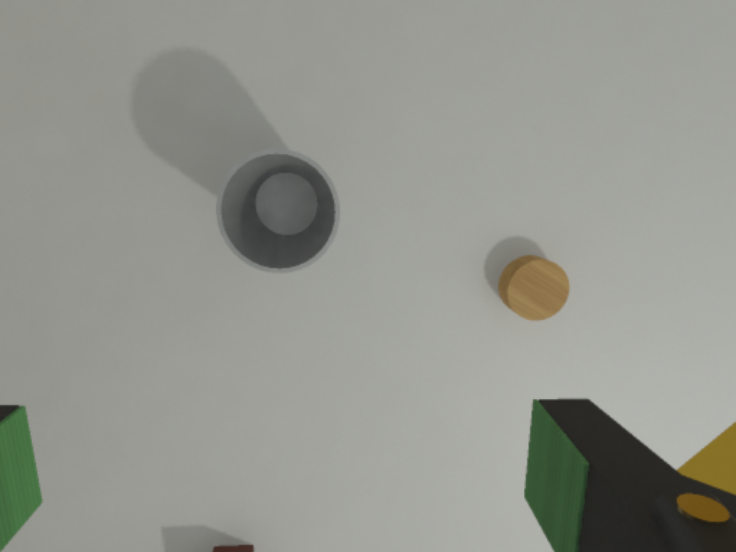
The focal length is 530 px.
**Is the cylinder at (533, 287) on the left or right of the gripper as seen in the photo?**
Confirmed: right.

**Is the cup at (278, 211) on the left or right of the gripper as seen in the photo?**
Confirmed: left.

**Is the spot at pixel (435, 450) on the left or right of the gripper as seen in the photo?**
Confirmed: right.

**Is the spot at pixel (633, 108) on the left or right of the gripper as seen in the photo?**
Confirmed: right.

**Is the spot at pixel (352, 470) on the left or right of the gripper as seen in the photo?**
Confirmed: right.

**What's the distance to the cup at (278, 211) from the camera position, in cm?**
Approximately 39.4 centimetres.

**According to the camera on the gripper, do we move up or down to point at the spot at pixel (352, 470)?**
Move the hand down.

